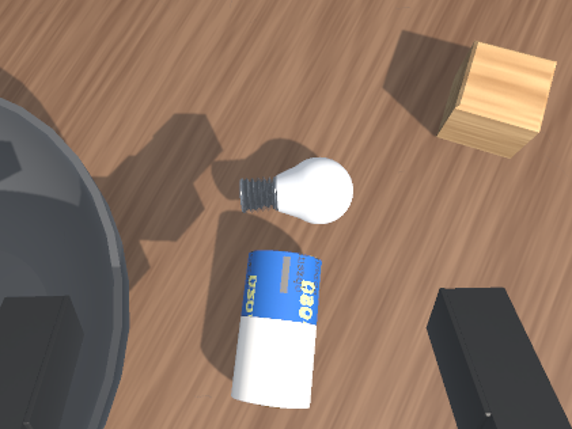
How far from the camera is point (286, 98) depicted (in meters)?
0.273

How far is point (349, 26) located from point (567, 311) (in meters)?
0.176

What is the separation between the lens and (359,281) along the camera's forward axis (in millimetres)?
249

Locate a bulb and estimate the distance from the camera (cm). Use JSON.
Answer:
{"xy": [302, 192], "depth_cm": 23.1}

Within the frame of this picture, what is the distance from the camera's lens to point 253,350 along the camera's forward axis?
21.3 cm

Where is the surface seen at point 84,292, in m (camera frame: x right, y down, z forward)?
(-0.094, 0.036, 0.239)

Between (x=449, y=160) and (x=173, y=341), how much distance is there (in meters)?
0.160

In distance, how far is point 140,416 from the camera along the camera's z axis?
23.7 centimetres

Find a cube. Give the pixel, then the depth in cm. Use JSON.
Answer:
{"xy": [497, 99], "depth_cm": 23.0}

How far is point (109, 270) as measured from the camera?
0.222 metres

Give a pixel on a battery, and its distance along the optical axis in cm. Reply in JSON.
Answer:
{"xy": [277, 330], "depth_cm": 21.3}

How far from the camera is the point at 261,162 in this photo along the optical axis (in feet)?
0.869

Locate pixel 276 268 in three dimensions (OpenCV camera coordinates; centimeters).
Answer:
(-0.4, 2.2, 21.9)

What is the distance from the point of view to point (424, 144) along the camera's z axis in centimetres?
26.4

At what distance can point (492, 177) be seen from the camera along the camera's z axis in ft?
0.851
